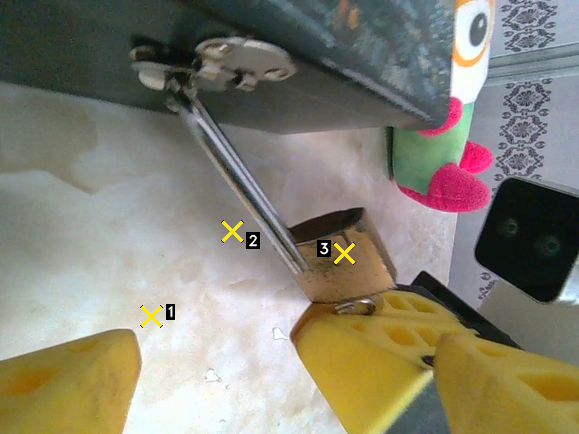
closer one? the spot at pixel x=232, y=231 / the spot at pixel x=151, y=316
spot at pixel x=151, y=316
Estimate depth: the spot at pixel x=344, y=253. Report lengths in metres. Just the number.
0.102
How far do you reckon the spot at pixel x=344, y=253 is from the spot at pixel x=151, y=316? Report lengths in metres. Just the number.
0.088
